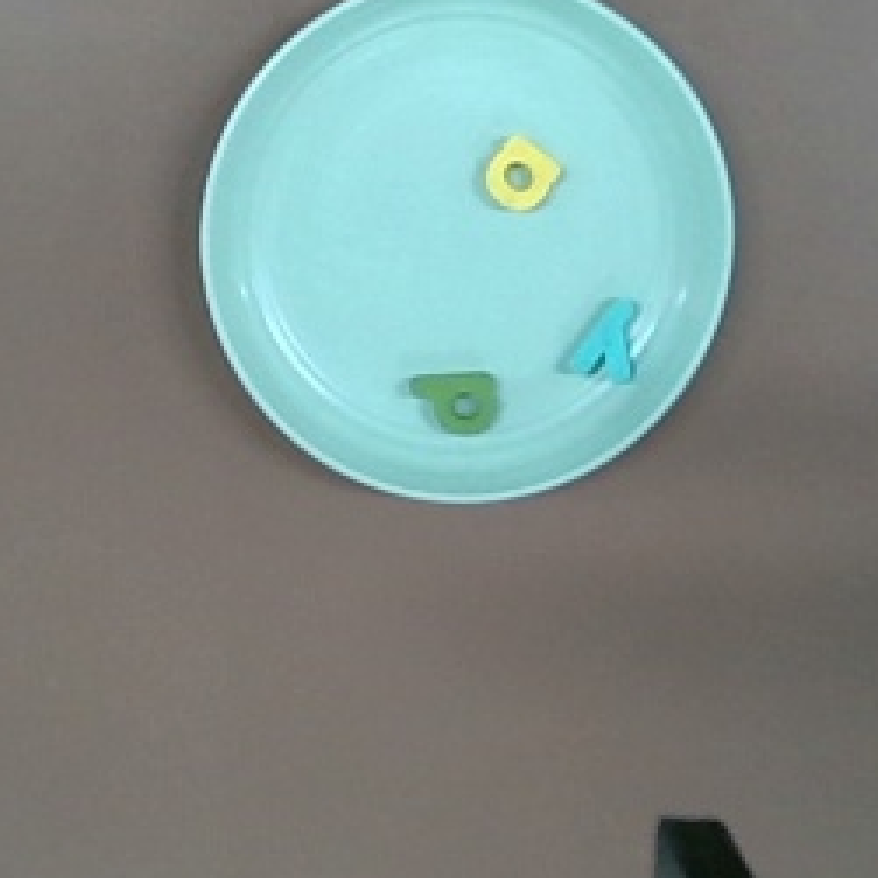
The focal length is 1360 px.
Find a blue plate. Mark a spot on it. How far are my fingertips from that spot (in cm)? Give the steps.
Where the fingertips would meet: at (269, 848), depth ≈ 16.4 cm
Blue plate: at (393, 253), depth ≈ 52.5 cm
Forward = object depth - fingertip depth = 52.5 - 16.4 = 36.1 cm
Right of the fingertips ≈ 2.4 cm
Down from the fingertips ≈ -9.9 cm
Distance = sqrt(forward^2 + right^2 + down^2) = sqrt(36.1^2 + 2.4^2 + (-9.9)^2) = 37.5 cm
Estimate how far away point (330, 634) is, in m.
0.56
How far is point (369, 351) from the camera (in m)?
0.53
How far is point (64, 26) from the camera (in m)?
0.51
